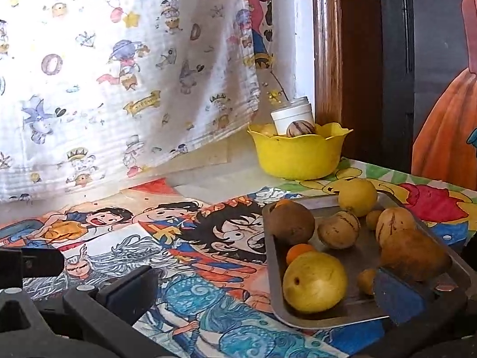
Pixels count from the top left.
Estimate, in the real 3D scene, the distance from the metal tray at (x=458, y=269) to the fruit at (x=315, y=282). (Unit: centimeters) Around 16.4cm
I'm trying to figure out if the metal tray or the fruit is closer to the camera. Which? The fruit
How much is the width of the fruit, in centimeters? Around 5.5cm
